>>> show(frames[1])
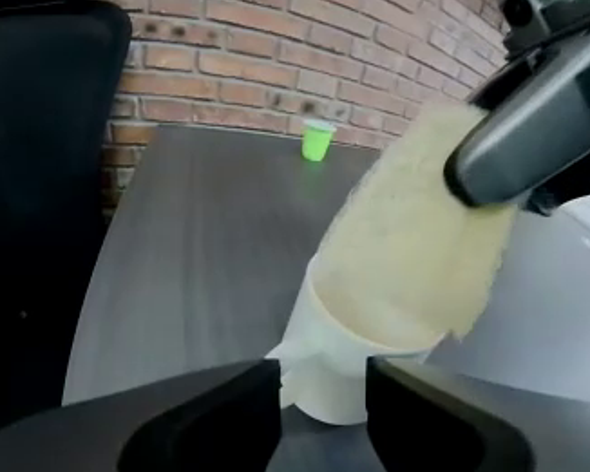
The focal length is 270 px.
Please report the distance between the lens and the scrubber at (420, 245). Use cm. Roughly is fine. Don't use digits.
nine centimetres

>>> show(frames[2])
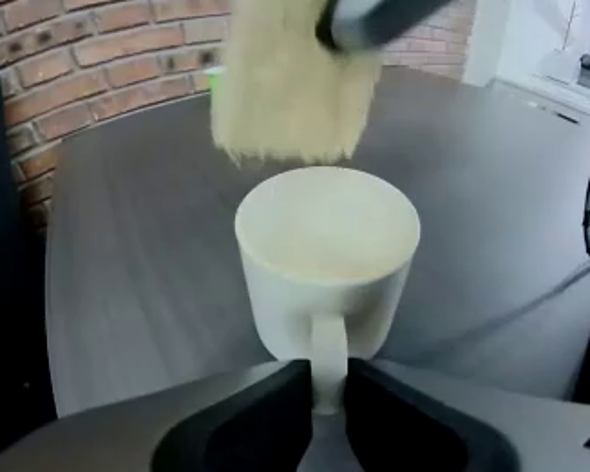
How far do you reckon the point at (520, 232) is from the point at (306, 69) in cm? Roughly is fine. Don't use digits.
twenty-eight centimetres

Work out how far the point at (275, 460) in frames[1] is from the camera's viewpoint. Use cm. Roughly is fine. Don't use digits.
fourteen centimetres

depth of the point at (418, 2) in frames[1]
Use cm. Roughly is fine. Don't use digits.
fifty-eight centimetres

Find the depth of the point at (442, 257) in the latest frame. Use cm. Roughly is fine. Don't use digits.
twenty-two centimetres

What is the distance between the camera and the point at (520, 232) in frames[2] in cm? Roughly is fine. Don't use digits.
twenty-three centimetres

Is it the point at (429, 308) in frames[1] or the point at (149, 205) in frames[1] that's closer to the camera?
the point at (429, 308) in frames[1]

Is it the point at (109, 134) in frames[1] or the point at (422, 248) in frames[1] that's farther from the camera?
the point at (109, 134) in frames[1]

